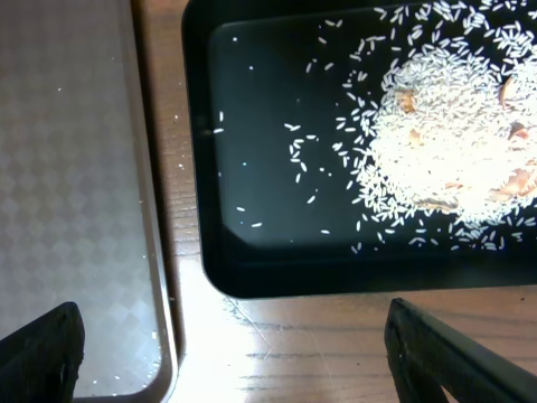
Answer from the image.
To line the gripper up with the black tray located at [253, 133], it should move 1.7 centimeters right and 0.9 centimeters up.
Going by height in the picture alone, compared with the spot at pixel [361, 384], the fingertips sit higher.
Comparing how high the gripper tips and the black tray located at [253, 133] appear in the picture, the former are lower.
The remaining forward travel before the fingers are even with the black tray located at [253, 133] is 17.5 centimeters.
